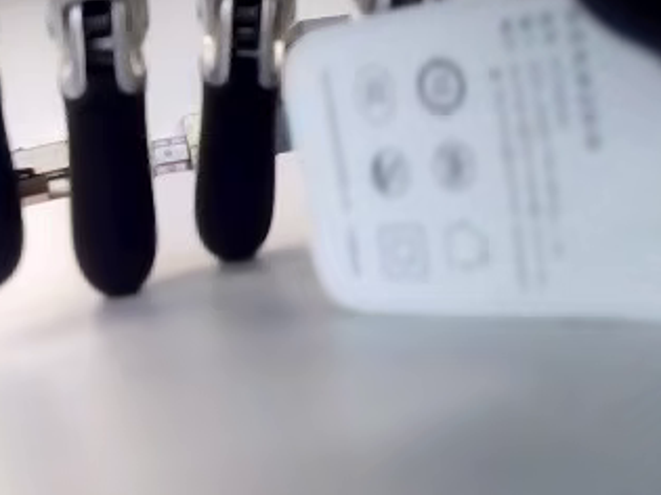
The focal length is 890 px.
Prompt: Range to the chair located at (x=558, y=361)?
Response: I don't see a chair.

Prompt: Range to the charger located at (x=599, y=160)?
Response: roughly 0.075 m

